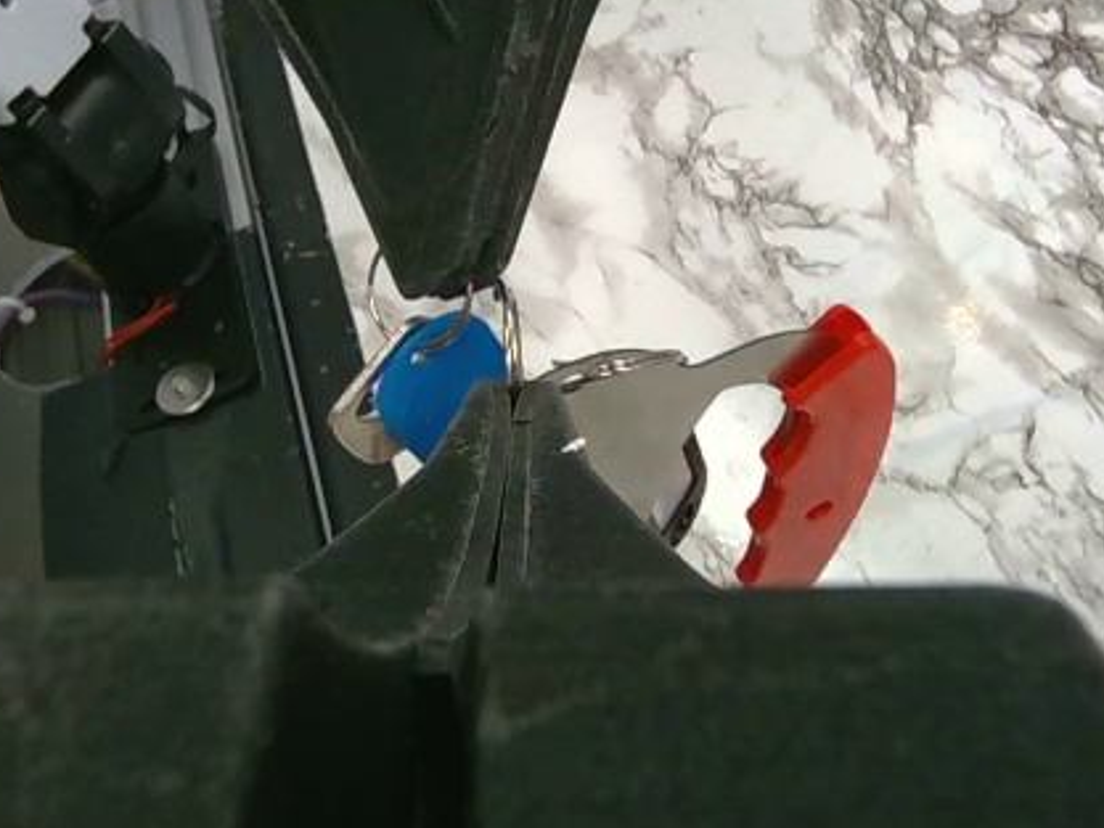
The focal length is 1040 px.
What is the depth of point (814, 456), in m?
0.20
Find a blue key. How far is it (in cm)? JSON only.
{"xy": [427, 384], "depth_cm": 14.8}
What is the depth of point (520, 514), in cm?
9.6
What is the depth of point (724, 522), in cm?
40.9
